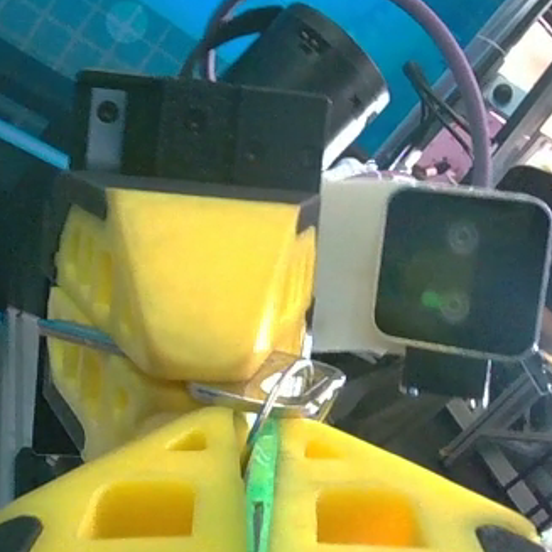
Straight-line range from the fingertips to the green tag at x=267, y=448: 17 millimeters.
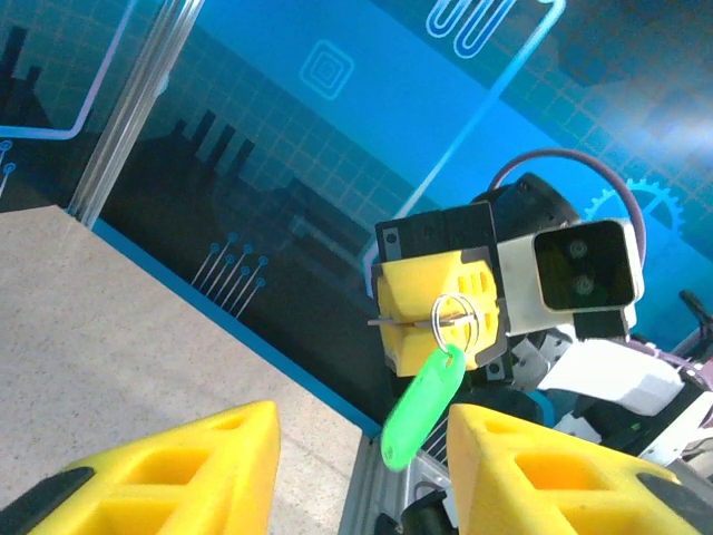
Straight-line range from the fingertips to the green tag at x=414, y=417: 49 millimeters.
